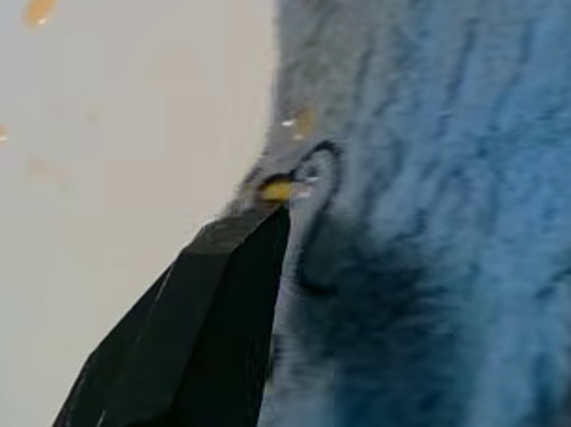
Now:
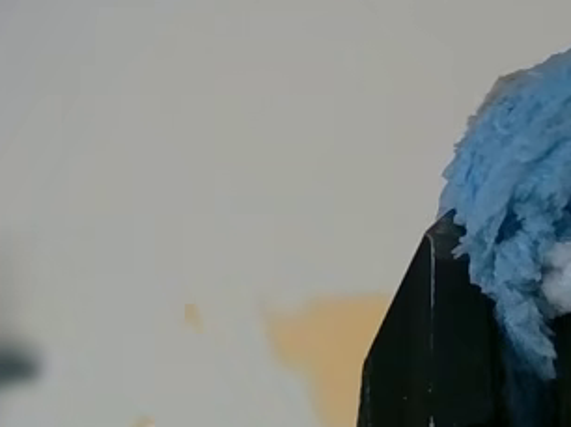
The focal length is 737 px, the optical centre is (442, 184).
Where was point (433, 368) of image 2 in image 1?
on the gripper
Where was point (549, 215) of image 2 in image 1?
moved
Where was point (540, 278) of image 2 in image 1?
moved
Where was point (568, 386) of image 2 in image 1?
on the gripper
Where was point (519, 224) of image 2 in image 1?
moved
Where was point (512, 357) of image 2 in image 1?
on the gripper
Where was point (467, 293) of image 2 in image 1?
on the gripper
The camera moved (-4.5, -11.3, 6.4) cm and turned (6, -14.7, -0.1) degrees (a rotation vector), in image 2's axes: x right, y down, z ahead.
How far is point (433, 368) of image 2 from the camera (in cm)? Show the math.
Match in image 1: it moves with the camera, so can't triangulate
Depth by eye ≈ 8.4 cm
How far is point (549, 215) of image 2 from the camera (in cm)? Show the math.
Match in image 1: it moved, so can't triangulate
Depth by eye ≈ 9.6 cm
